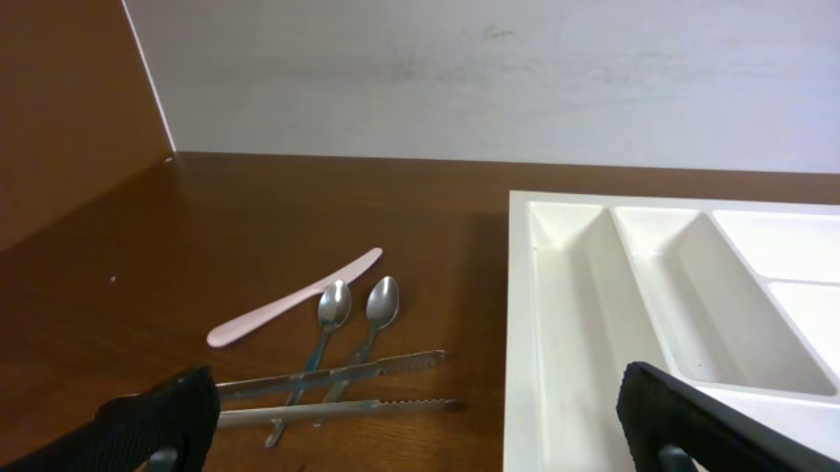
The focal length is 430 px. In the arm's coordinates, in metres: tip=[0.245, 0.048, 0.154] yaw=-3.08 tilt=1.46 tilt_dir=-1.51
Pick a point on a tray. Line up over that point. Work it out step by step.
Tray: at (687, 286)
Going straight down, the gripper lands: below the picture
Error right in the picture ≈ 0.231 m
Error up in the picture ≈ 0.232 m
Picture right, in the arm's axes = (cos(yaw), sin(yaw)) = (cos(-3.08), sin(-3.08)) = (-0.998, -0.062)
Picture up, in the arm's axes = (-sin(yaw), cos(yaw)) = (0.062, -0.998)
Move = error right * picture right + error up * picture up = 0.231 * (-0.998, -0.062) + 0.232 * (0.062, -0.998) = (-0.216, -0.246) m
Goal = tip + move = (0.245, 0.048) + (-0.216, -0.246) = (0.029, -0.198) m
Distance to move = sqrt((-0.216)^2 + (-0.246)^2) = 0.327 m
Lined up to begin with (within 0.02 m)? 0.327 >= 0.02, so no
